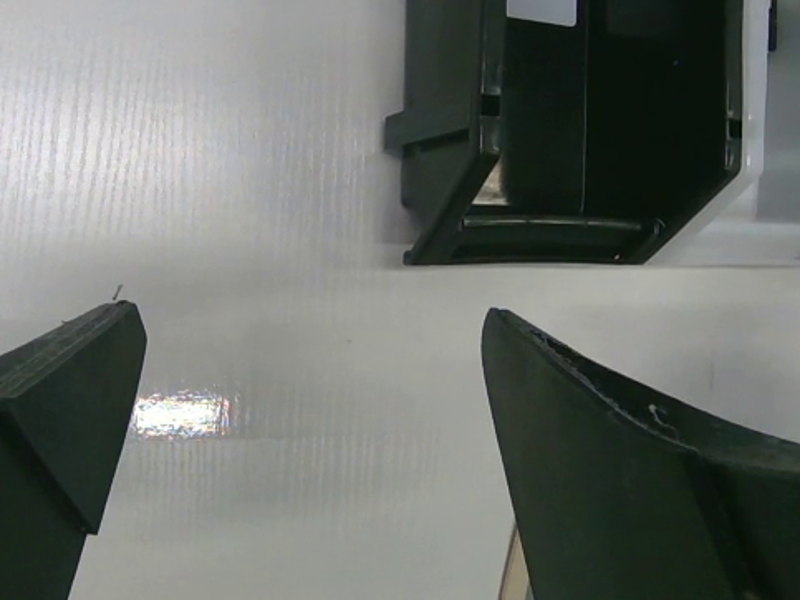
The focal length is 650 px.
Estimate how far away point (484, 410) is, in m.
0.307
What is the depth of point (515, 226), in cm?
25.8
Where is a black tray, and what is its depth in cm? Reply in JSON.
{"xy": [572, 57], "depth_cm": 31.4}
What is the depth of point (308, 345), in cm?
27.7
